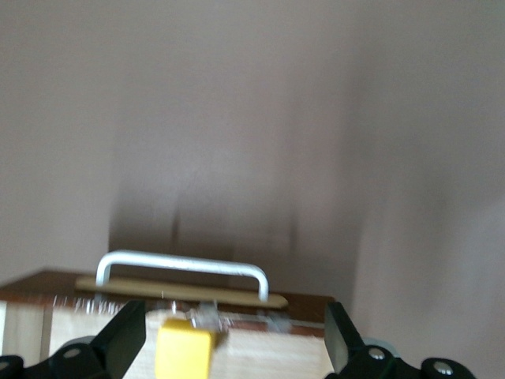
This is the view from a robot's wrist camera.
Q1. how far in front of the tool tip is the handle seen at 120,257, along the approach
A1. 14.2 cm.

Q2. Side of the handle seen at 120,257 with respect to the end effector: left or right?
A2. The answer is left.

